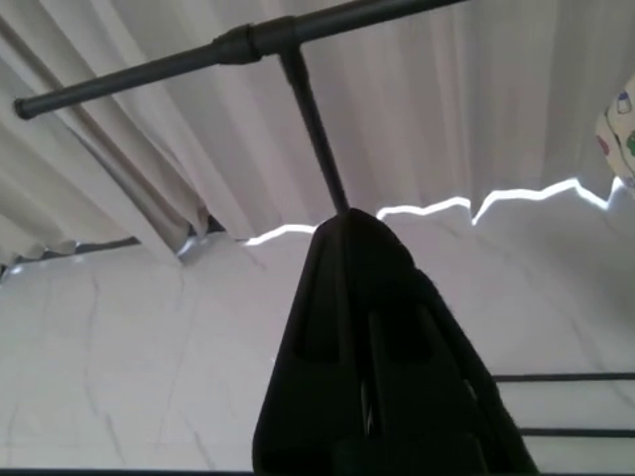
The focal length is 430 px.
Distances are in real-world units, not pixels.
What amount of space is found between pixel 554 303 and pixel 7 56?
175.5 cm

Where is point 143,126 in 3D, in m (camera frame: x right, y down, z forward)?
(-0.567, -0.362, 1.381)

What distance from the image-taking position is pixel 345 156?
1.48 m

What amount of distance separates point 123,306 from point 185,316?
32.8 centimetres

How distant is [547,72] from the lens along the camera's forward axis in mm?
1208

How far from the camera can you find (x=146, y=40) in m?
1.15

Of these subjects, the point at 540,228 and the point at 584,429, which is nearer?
the point at 584,429

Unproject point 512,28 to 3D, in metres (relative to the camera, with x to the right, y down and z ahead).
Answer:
(0.507, -0.546, 1.124)

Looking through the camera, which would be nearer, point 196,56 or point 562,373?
point 196,56

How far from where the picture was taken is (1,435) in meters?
1.56

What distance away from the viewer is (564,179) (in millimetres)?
1518

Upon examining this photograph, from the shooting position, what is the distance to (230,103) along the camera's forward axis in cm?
133.3

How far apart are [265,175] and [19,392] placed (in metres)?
1.30

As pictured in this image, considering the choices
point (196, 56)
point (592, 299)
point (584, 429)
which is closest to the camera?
point (196, 56)

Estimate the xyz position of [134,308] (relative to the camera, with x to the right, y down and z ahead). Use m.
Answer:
(-0.764, 0.296, 1.764)

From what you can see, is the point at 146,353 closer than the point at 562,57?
No

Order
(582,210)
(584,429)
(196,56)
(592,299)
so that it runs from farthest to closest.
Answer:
(582,210), (592,299), (584,429), (196,56)

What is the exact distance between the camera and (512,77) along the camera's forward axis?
4.037 feet

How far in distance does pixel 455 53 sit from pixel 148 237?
1.31 metres

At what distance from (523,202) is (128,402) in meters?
1.58

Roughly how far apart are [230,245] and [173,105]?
0.69 metres

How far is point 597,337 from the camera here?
121.5 centimetres

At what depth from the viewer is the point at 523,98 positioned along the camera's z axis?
4.200 feet
